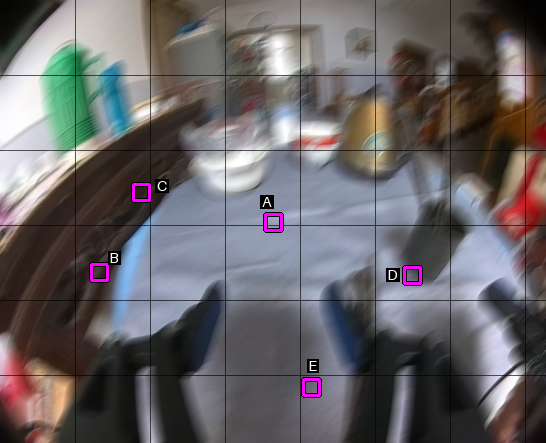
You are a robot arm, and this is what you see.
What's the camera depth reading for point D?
around 26.1 cm
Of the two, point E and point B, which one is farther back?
point B
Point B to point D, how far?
around 54.1 cm
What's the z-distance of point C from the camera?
around 43.3 cm
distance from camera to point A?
around 38.4 cm
